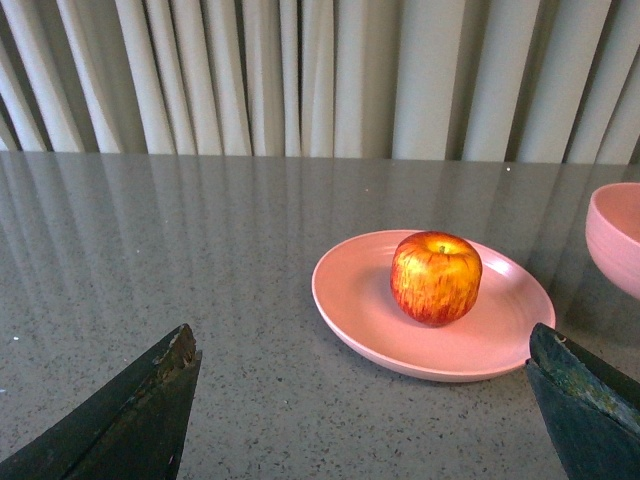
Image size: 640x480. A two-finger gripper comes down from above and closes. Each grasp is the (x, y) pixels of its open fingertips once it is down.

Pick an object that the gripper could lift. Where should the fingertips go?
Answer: [[378, 270], [492, 292]]

